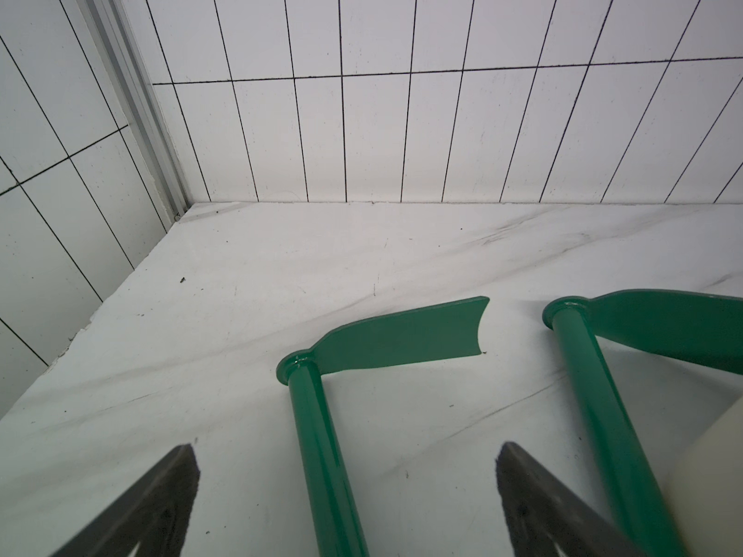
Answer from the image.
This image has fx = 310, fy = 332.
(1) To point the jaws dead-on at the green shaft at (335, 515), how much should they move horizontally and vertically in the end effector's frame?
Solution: 0.1 cm right and 6.9 cm down
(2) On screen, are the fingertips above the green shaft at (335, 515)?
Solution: yes
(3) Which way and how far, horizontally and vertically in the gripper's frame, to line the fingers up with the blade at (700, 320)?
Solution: 22.9 cm right and 2.0 cm down
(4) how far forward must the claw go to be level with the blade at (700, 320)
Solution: 10.0 cm
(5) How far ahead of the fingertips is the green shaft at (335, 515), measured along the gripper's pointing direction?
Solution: 2.1 cm
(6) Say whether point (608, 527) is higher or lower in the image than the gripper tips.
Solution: lower
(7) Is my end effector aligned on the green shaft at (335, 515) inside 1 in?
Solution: no
